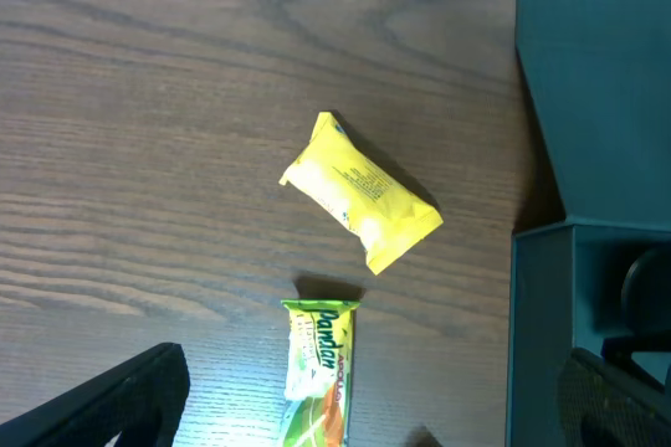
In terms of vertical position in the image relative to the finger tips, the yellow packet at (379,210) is further up.
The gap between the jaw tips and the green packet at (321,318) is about 18.8 cm.
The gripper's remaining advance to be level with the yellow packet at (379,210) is 18.6 cm.
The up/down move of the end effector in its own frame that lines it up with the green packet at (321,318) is 10.8 cm down.
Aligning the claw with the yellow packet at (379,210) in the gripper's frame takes 0.7 cm to the right and 4.3 cm down.
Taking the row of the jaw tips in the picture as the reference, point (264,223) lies above it.
